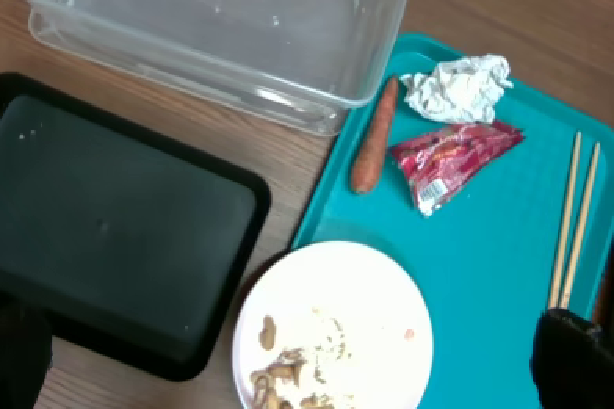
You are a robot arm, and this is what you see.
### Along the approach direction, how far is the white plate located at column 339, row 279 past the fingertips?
30.6 cm

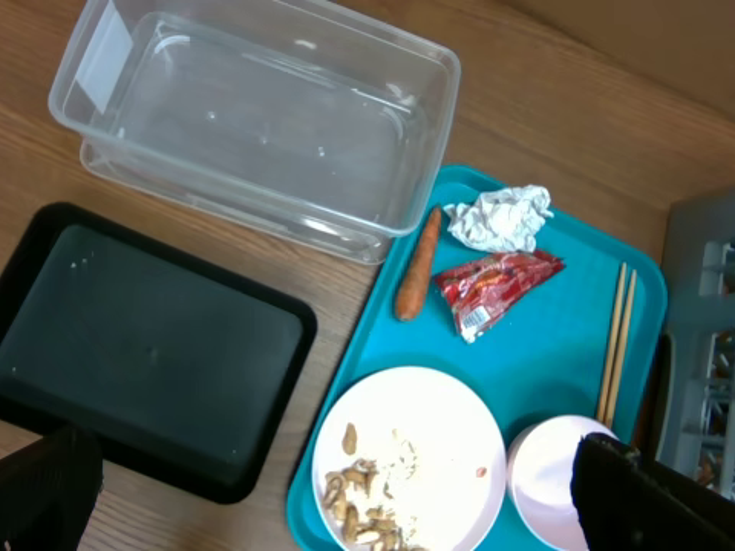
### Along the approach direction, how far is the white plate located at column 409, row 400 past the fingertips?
31.1 cm

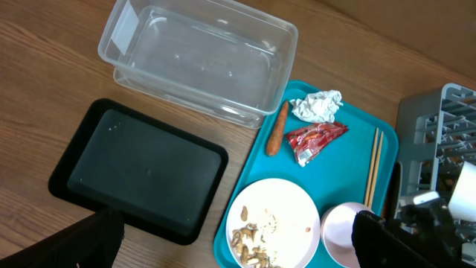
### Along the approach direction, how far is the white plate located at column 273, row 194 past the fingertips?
31.1 cm

